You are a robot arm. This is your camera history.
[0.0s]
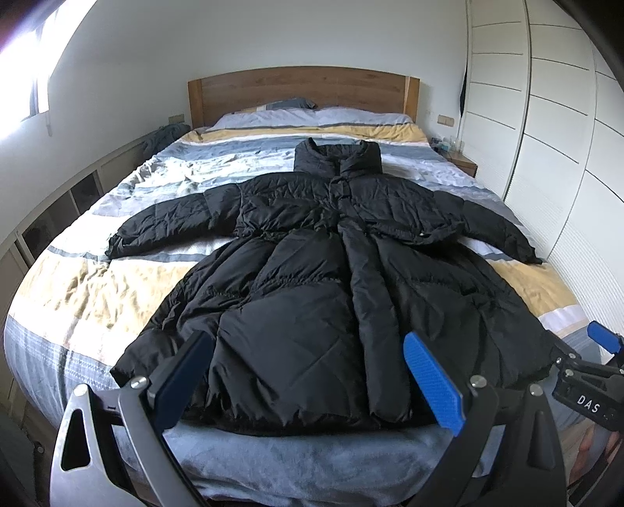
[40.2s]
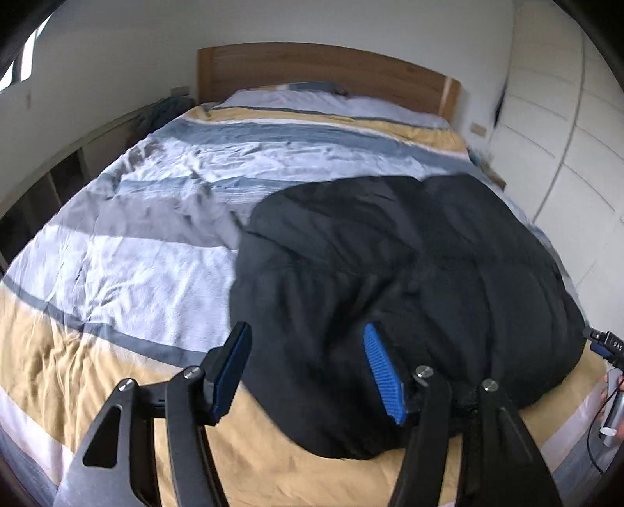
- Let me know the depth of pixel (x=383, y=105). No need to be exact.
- ~116 cm
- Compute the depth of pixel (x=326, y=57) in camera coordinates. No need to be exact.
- ~113 cm
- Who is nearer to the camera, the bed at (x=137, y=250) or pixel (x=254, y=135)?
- The bed at (x=137, y=250)
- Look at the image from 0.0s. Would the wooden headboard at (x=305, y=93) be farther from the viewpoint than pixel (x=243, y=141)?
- Yep
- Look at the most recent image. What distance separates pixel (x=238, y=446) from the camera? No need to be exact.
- ~18 cm
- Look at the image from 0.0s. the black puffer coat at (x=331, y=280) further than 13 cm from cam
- Yep
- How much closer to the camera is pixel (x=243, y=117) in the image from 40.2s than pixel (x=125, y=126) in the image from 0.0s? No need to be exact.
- 19 cm
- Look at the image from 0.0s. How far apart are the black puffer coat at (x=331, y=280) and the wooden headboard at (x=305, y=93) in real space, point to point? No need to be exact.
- ~176 cm
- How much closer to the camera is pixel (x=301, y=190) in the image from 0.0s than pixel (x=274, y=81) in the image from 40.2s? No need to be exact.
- 64 cm
